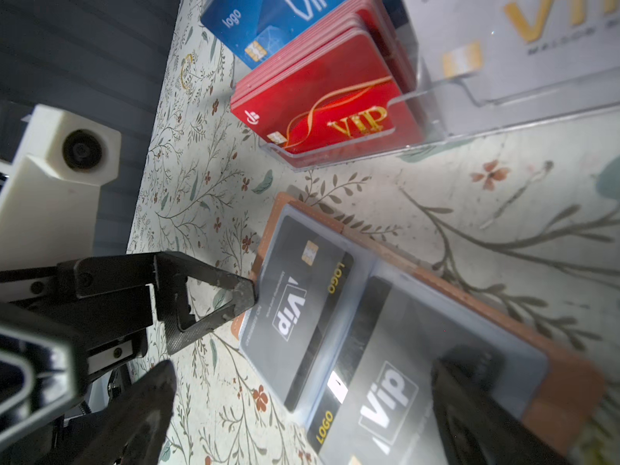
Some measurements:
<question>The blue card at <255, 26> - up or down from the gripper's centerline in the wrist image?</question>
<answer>up</answer>
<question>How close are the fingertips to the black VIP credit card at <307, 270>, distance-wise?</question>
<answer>5.5 cm</answer>
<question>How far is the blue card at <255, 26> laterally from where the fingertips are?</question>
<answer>2.2 cm to the left</answer>
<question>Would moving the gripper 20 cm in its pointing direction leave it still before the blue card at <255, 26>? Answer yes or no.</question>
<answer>no</answer>
